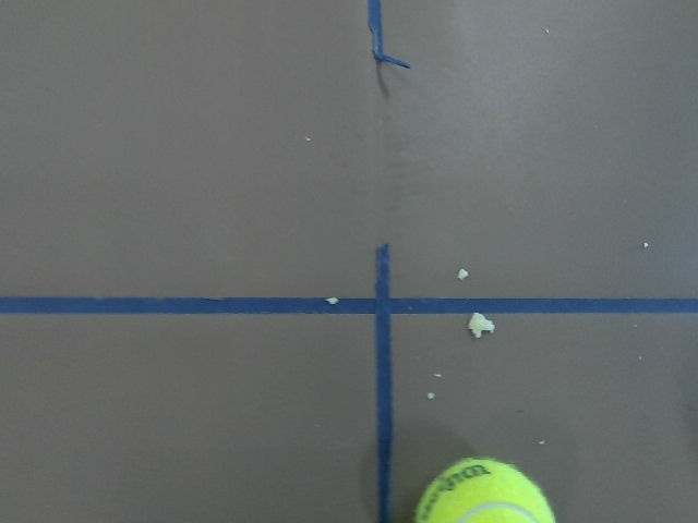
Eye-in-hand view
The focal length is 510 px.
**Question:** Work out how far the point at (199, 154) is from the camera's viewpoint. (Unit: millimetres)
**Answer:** 326

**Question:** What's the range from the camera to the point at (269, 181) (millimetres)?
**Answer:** 328

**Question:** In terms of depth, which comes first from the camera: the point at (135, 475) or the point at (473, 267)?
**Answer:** point at (135, 475)

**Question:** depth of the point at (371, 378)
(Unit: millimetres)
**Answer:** 307

